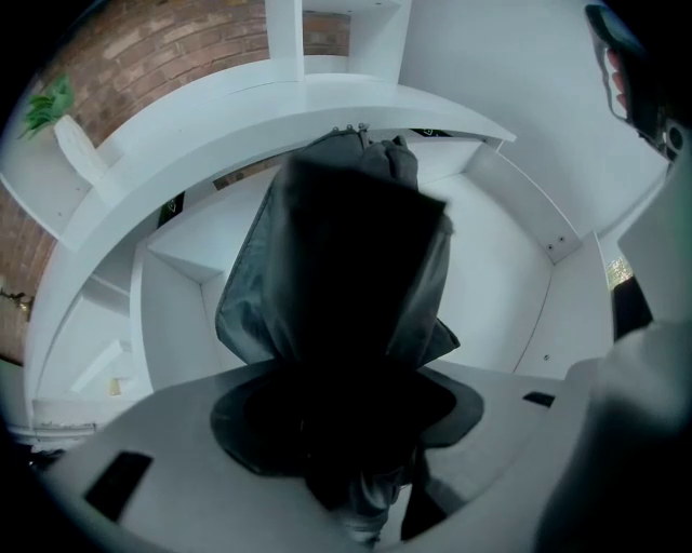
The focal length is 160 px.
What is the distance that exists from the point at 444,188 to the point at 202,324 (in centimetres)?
42.2

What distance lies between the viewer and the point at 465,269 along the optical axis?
196 millimetres

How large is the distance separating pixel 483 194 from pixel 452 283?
265mm

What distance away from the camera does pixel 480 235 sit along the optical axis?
0.224 m

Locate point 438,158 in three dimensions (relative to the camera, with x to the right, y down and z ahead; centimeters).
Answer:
(14.4, -18.5, 20.5)

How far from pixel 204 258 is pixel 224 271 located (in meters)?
0.035

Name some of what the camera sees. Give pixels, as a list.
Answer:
- drawer (508, 293)
- umbrella (346, 260)

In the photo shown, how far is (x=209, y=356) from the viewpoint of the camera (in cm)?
13.6

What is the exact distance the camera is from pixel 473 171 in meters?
0.276

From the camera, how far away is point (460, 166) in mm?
266

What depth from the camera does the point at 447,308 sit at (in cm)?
17.9

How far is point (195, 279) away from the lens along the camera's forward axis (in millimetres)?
143

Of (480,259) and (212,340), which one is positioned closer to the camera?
(212,340)

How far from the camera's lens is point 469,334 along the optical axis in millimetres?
172

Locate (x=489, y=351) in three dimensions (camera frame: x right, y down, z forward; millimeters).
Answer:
(190, 103, 165)

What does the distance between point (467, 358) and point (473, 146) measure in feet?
1.223

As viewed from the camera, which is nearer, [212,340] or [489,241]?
[212,340]

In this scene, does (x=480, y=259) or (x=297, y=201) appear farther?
(x=480, y=259)
